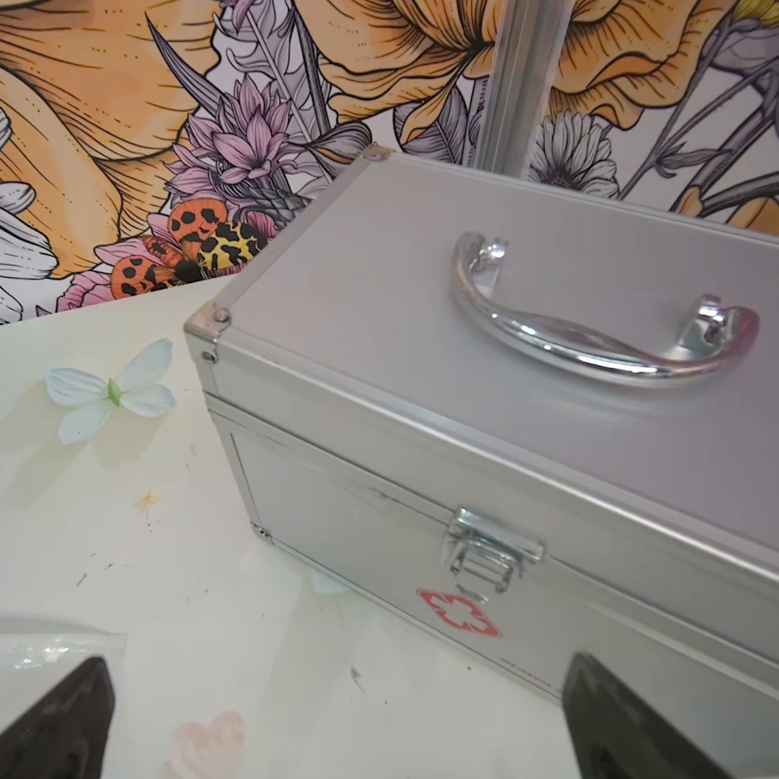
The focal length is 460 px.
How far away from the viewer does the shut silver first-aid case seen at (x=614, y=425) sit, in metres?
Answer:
0.133
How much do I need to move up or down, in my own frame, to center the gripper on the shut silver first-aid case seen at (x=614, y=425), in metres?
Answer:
up 0.025
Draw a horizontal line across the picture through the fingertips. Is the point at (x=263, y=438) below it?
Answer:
no
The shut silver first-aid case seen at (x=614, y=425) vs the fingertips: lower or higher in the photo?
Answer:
higher
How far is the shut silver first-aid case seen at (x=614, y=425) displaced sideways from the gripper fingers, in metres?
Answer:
right 0.080
